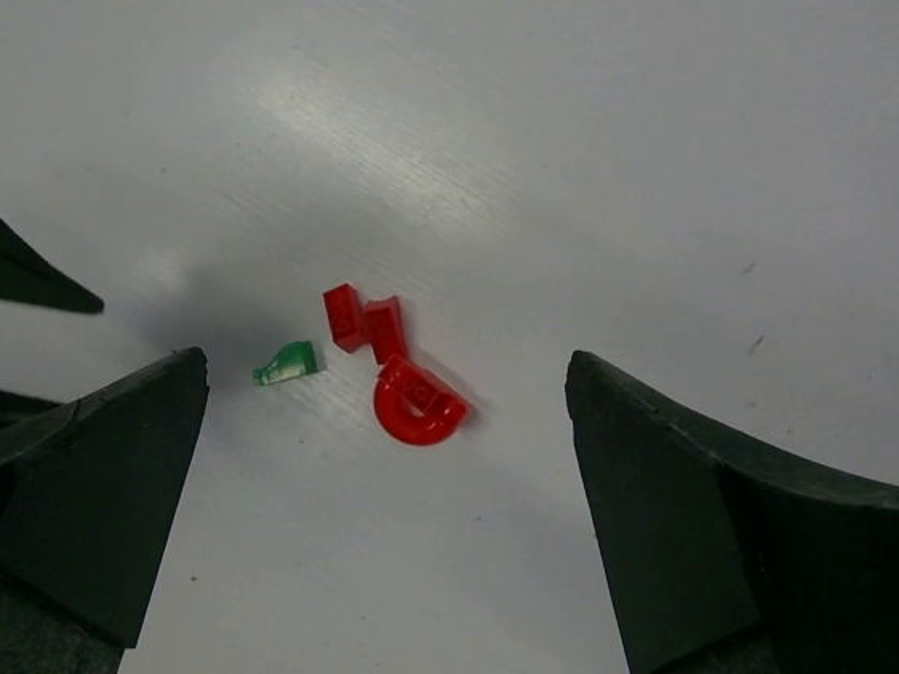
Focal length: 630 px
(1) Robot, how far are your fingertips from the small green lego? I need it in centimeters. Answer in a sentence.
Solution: The small green lego is 20.6cm away.
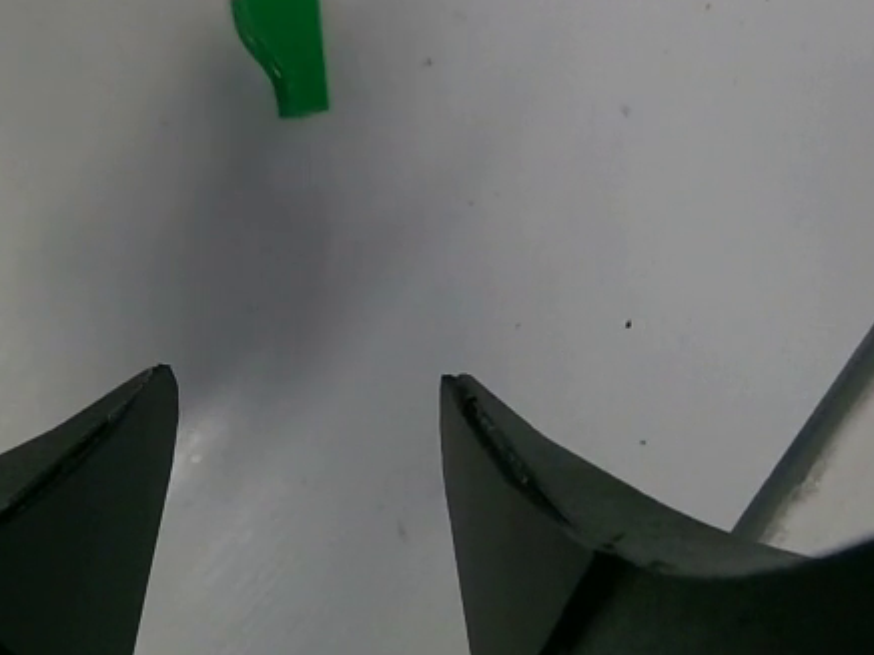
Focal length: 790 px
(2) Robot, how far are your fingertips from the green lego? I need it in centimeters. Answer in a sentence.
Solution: The green lego is 9.4cm away.
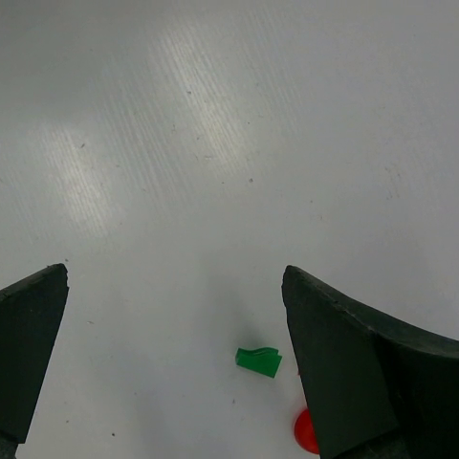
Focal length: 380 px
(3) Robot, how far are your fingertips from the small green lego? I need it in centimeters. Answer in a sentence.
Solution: The small green lego is 18.4cm away.
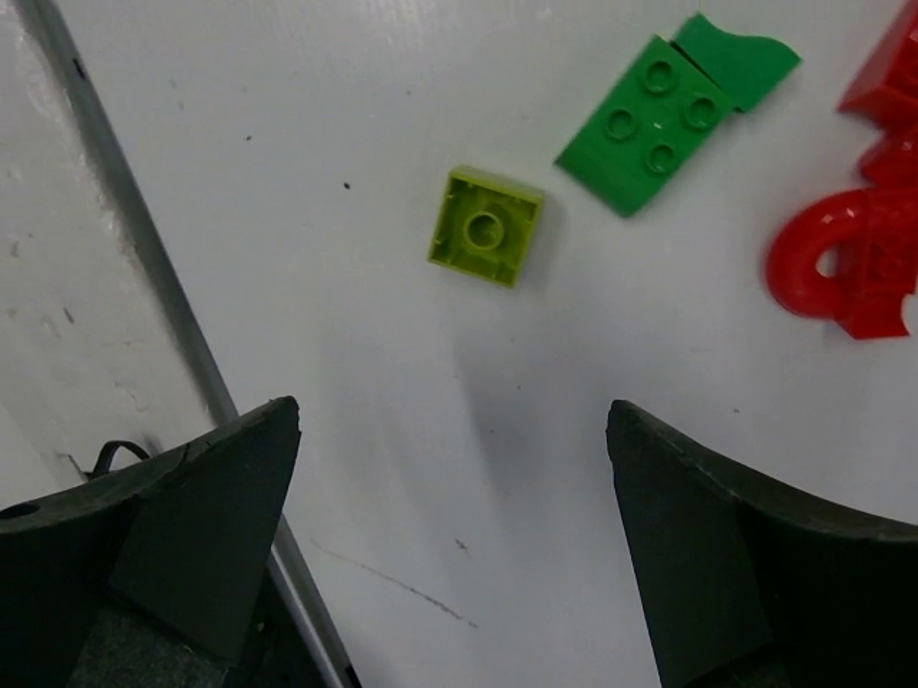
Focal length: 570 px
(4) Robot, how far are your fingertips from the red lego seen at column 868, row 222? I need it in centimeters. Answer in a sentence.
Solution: The red lego seen at column 868, row 222 is 13.8cm away.
